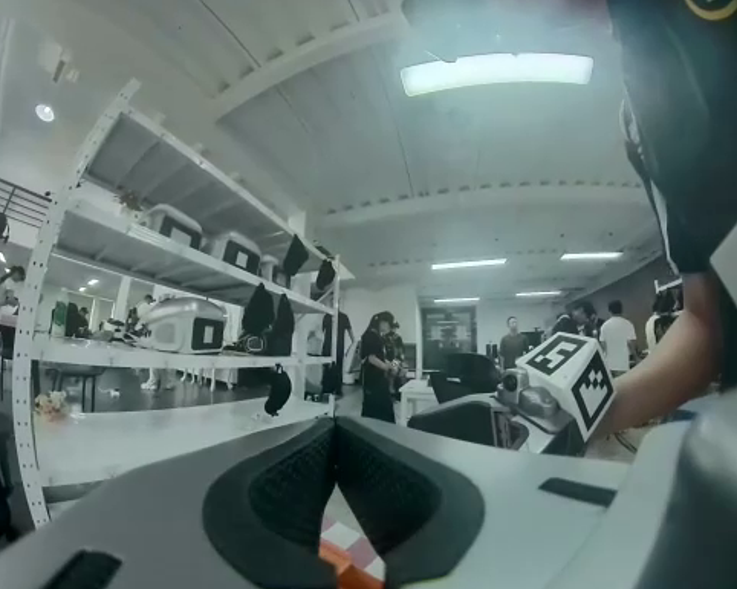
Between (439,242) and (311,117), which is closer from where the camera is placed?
(311,117)

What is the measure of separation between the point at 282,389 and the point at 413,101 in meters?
2.209

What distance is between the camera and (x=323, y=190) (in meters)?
2.533

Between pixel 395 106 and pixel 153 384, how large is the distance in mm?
4792

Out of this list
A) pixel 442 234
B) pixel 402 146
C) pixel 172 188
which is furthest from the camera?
pixel 442 234

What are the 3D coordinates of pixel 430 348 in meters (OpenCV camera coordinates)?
(1.662, 1.400, 6.040)

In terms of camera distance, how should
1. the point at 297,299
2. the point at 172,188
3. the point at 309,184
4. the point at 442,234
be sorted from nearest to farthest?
the point at 172,188 < the point at 297,299 < the point at 309,184 < the point at 442,234

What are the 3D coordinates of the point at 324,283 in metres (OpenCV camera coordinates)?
(-0.342, -0.087, 1.801)

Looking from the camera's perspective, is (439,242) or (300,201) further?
(439,242)

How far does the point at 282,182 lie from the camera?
7.036 ft

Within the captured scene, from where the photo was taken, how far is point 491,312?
6.008 metres

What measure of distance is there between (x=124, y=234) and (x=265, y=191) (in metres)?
1.831

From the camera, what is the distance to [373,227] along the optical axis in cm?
336.9

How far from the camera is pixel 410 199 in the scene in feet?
8.995

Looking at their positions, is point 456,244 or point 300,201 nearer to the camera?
point 300,201

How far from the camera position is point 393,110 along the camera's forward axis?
5.252 ft

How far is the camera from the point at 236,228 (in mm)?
1336

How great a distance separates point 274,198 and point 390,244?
2.174 metres

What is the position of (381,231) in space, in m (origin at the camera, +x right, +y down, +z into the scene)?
(0.210, -0.957, 3.508)

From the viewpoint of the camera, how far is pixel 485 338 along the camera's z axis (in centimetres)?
600.6

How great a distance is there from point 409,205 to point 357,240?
1237mm

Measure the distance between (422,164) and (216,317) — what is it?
89.80 inches

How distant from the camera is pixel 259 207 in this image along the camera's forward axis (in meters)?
1.150
